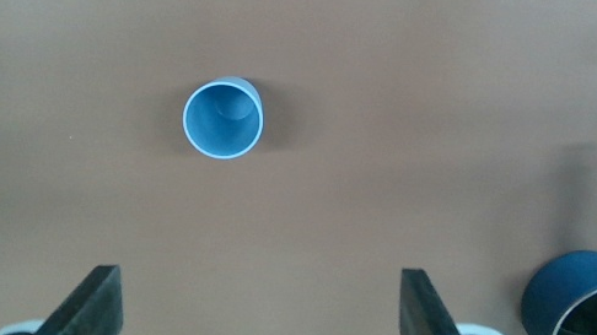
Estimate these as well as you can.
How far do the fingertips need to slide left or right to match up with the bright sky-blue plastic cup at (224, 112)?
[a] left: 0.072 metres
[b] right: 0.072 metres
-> a
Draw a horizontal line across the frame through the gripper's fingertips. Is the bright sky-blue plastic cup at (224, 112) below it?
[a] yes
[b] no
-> b
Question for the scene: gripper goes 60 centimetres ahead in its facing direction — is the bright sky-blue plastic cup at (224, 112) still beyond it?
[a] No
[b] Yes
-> a
